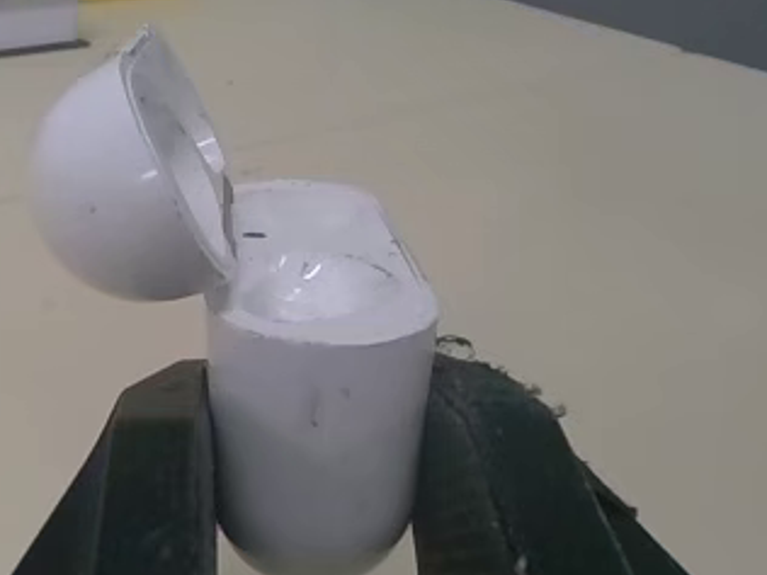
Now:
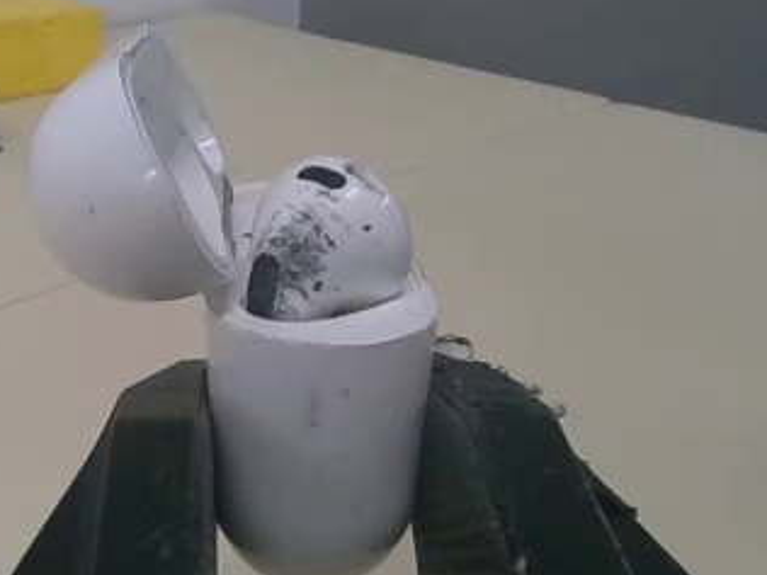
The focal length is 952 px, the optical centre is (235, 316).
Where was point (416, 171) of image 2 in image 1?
[493, 96]
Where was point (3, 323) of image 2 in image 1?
hidden
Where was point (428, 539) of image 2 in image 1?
on the gripper
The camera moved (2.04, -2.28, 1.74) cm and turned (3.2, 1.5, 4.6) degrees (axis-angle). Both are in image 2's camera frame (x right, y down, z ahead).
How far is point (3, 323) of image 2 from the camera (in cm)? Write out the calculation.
Match in image 1: hidden, so can't triangulate
Estimated depth: about 32.5 cm
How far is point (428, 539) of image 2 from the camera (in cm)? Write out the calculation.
Match in image 1: it moves with the camera, so can't triangulate
Estimated depth: about 8.3 cm
